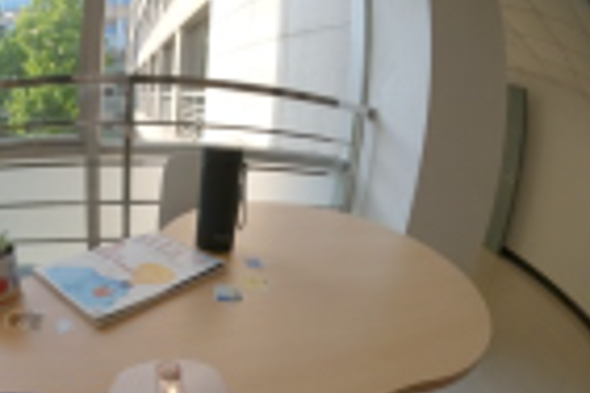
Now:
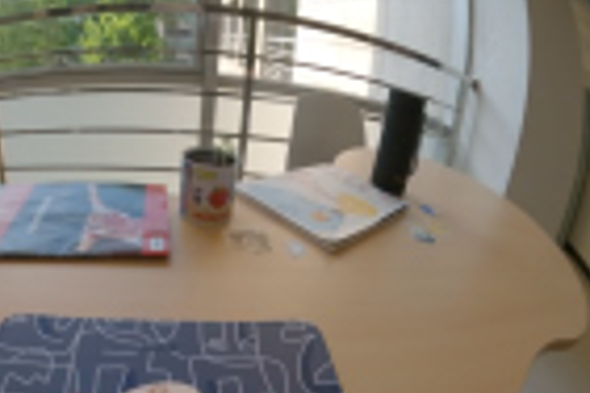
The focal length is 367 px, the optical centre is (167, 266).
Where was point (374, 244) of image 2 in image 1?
[155, 313]
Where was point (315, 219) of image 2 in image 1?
[96, 295]
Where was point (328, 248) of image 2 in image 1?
[95, 323]
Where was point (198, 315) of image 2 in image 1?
out of view
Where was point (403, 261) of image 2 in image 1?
[183, 326]
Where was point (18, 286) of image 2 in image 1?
out of view
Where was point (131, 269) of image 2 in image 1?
out of view
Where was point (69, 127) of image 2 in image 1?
out of view
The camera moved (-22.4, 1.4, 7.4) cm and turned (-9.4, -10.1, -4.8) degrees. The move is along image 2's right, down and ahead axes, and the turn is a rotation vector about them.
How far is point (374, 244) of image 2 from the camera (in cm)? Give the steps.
In image 1: (155, 313)
Lens distortion: too large to triangulate
Depth by eye ≈ 47.4 cm
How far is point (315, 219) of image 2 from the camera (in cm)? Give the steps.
In image 1: (96, 295)
Lens distortion: too large to triangulate
Depth by eye ≈ 50.1 cm
